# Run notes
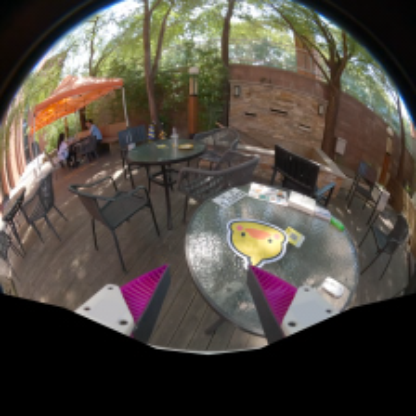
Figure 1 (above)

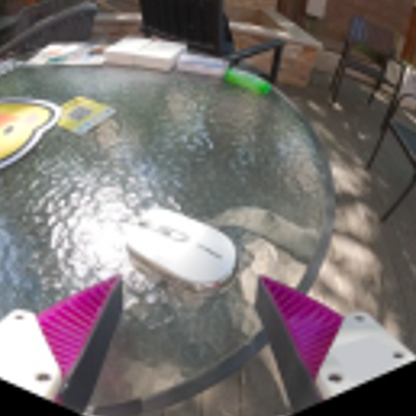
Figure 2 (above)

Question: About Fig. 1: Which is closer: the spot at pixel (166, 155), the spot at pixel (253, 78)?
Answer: It looks like the spot at pixel (166, 155) is nearer.

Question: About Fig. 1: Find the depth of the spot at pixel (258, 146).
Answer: Approximately 381 cm.

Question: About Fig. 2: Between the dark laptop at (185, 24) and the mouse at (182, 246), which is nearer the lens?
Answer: The mouse is closest.

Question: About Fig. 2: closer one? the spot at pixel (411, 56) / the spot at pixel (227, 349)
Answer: The spot at pixel (227, 349) is closer.

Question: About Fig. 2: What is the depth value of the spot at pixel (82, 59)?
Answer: Maybe 52 cm.

